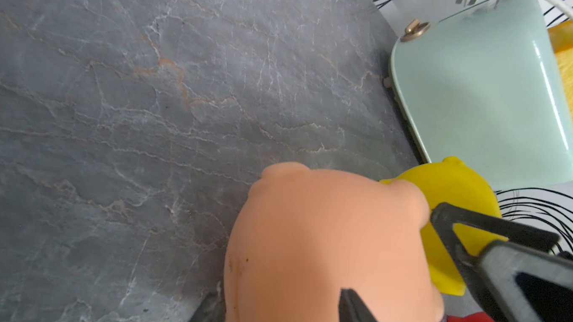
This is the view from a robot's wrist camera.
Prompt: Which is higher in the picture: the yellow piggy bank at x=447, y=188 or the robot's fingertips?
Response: the yellow piggy bank at x=447, y=188

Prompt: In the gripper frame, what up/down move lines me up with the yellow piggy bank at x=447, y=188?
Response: 71 millimetres down

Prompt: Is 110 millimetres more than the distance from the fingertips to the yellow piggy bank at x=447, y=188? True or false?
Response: false

